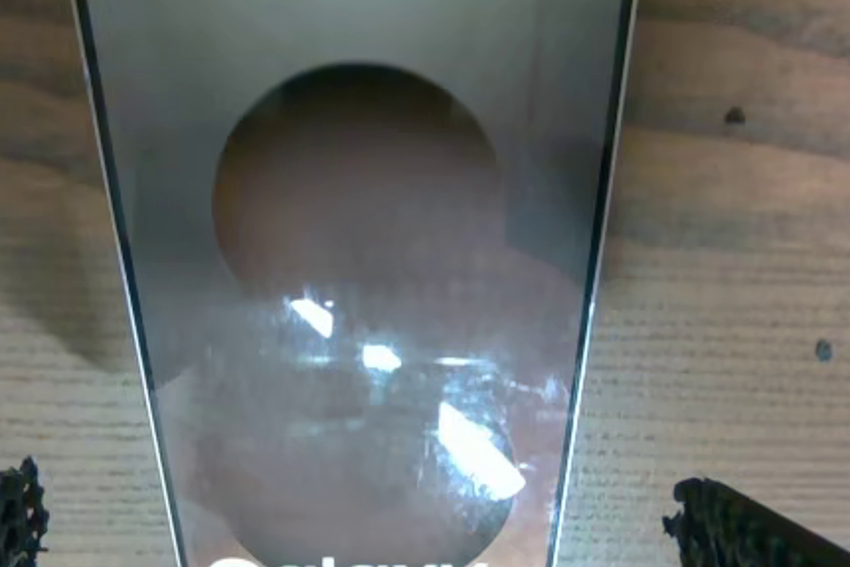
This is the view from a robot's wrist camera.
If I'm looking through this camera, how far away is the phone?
Approx. 95 mm.

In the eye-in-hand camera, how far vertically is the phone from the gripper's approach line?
Up 58 mm.

